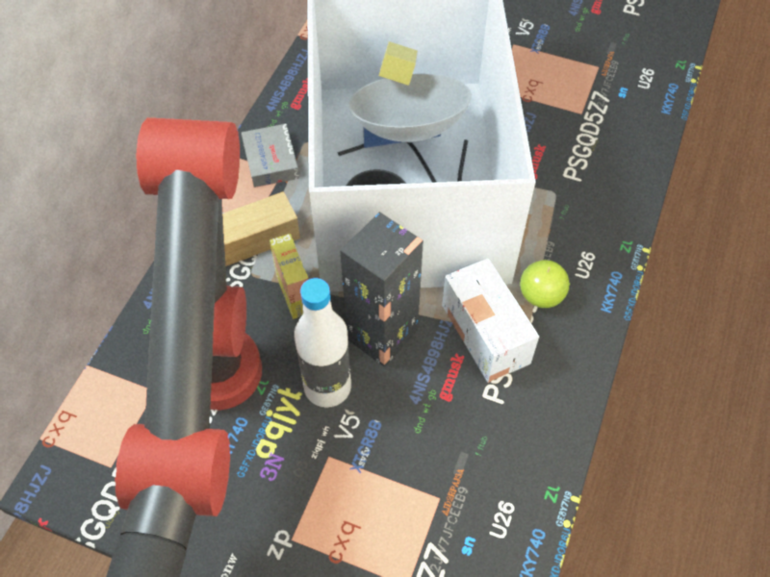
For the point at (498,89) and the bottle located at (322,347), whose distance to the camera is larger?
=> the point at (498,89)
For the box located at (289,272) and the point at (573,55), whose distance to the camera is larger?
=> the point at (573,55)
For the point at (600,510) and the block located at (398,62), whose distance to the camera is larger?
=> the point at (600,510)
For the point at (90,541) and the point at (733,352), whose distance to the camera is larger?
=> the point at (733,352)
For the point at (671,439) and the point at (623,171), whose distance to the camera is larger?
=> the point at (671,439)
Please compute the straight-line distance between the block located at (398,62) and the box located at (289,272).
=> 1.1 feet
Estimate, in the real 3D scene, the distance from the bottle located at (322,347) to the point at (733,352).
=> 3.9 feet
